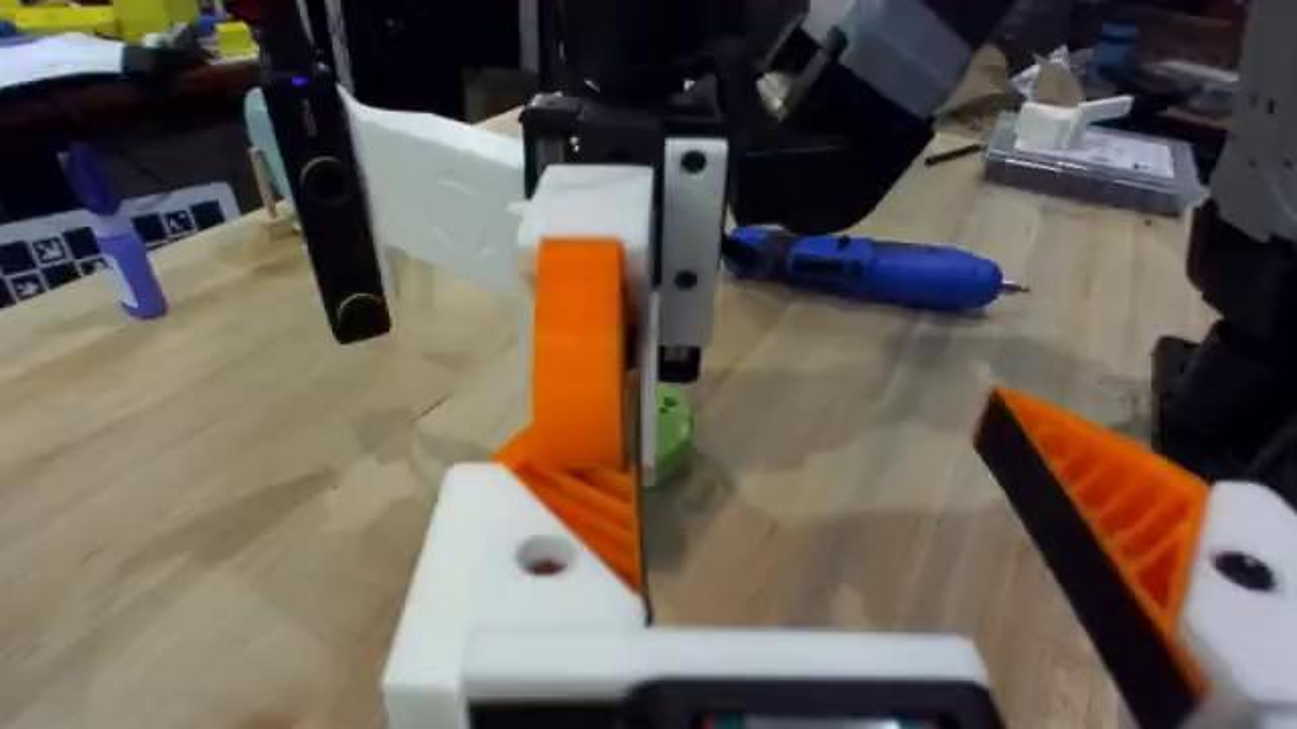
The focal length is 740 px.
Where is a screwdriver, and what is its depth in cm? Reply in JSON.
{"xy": [906, 274], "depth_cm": 54.3}
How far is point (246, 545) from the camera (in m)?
0.358
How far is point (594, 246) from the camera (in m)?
0.173
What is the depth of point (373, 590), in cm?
34.1
